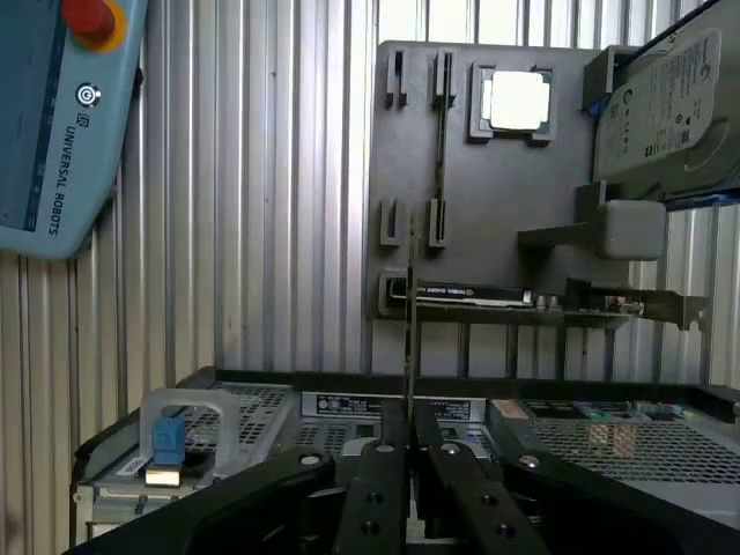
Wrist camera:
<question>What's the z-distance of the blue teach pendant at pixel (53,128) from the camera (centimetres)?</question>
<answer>32.0cm</answer>
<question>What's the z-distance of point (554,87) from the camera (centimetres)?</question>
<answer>33.8cm</answer>
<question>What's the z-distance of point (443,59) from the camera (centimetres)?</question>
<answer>32.7cm</answer>
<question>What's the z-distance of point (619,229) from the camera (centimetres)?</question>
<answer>21.8cm</answer>
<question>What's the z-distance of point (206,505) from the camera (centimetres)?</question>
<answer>8.2cm</answer>
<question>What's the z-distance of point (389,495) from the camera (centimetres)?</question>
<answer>8.5cm</answer>
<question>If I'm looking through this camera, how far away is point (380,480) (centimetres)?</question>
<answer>9.1cm</answer>
